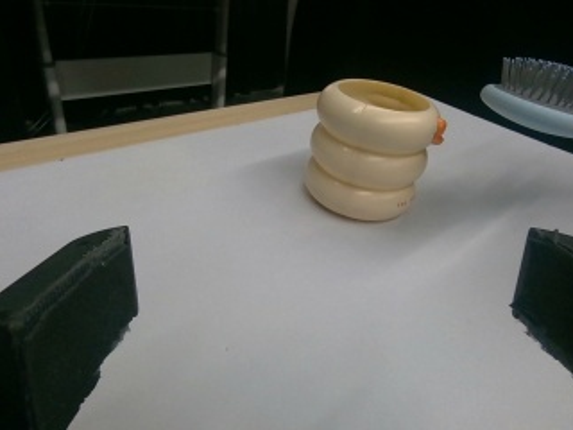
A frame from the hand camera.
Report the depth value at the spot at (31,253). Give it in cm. 25.3 centimeters
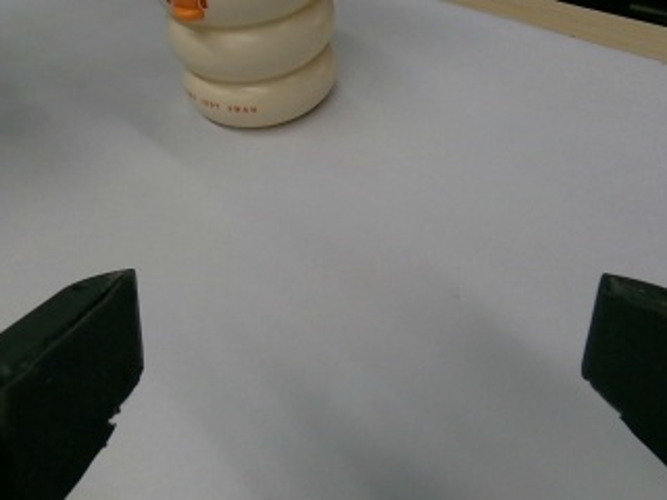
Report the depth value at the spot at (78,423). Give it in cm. 6.6 centimeters
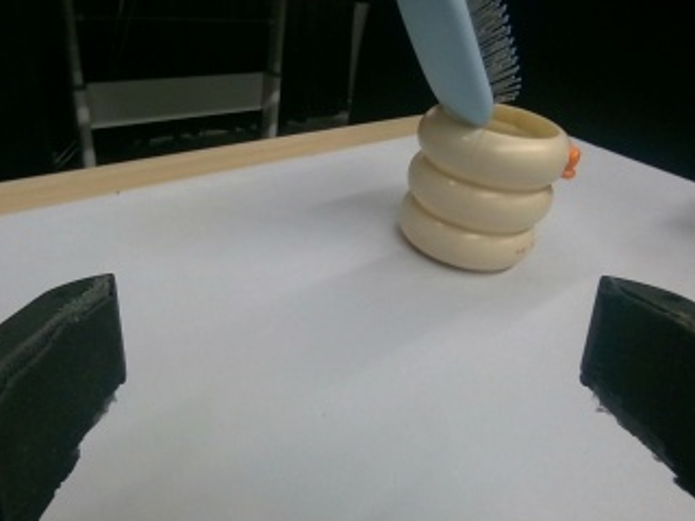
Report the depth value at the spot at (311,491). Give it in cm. 18.9 centimeters
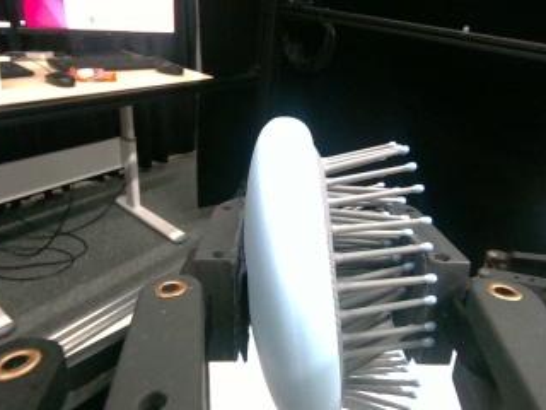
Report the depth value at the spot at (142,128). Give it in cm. 214.6 centimeters
